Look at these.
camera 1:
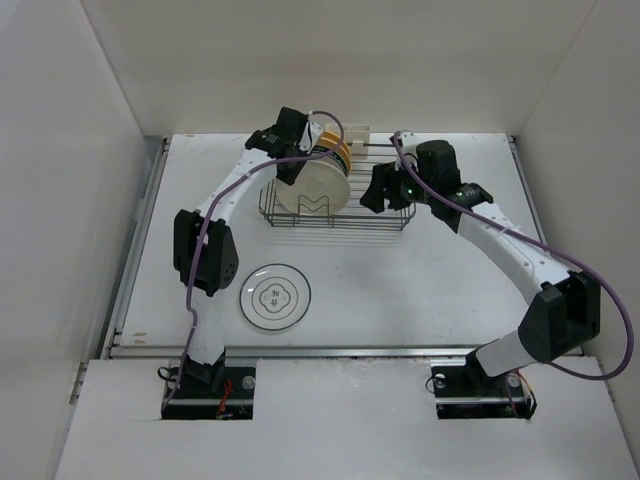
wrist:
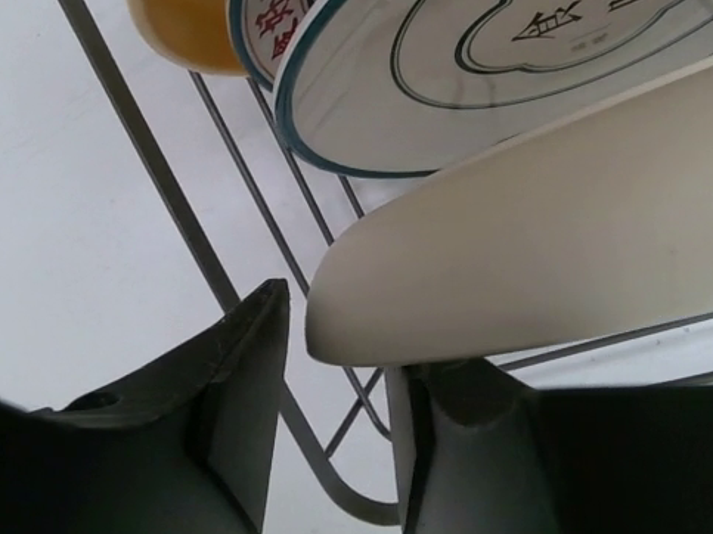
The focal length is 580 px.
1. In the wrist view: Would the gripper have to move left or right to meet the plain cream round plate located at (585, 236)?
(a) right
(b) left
(a)
